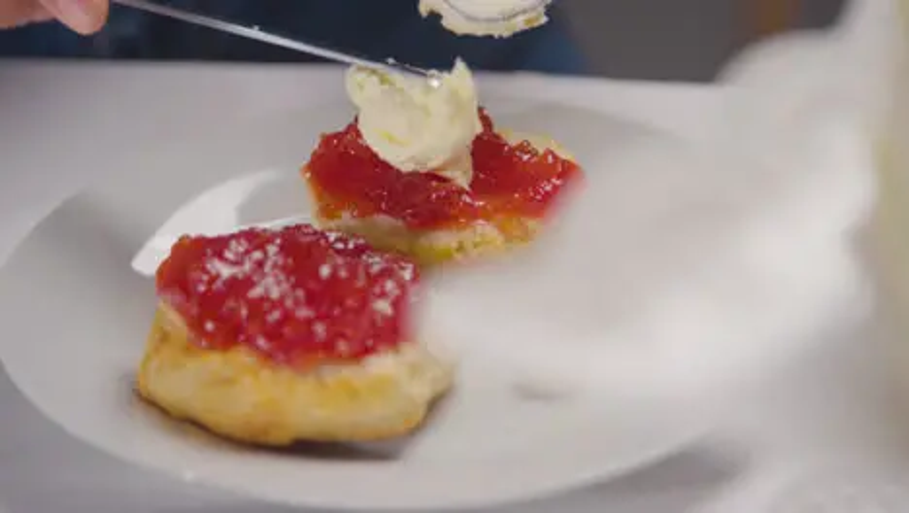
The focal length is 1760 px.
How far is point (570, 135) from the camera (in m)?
0.473
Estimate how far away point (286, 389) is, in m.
0.369
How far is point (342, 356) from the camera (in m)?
0.373
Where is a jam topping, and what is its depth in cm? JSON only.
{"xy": [436, 193], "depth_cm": 43.4}
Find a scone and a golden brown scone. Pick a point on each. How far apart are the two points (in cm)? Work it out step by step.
Scone: at (290, 339), depth ≈ 37.2 cm
Golden brown scone: at (286, 389), depth ≈ 36.9 cm
Offset in the image plane ≈ 1.0 cm
Depth offset = 37.2 - 36.9 = 0.3 cm
Straight-line distance = √(offset in the image plane² + depth offset²) = √(1.0² + 0.3²) = 1.0 cm
